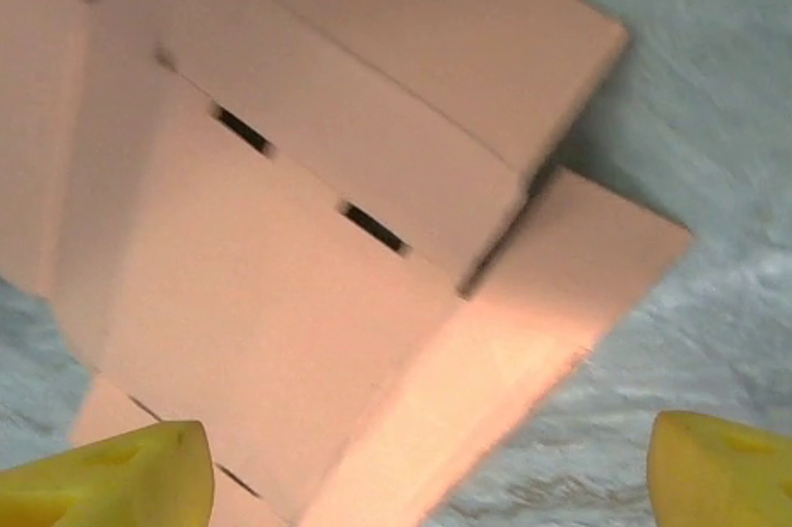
Prompt: Is the pointing axis of your fingers within 27 mm of the cardboard at (255, 161)?
Response: Nope.

Prompt: What is the forward (approach-axis) distance from the jaw tips to the cardboard at (255, 161)? [millimetres] Leave out the unit.
Response: 100

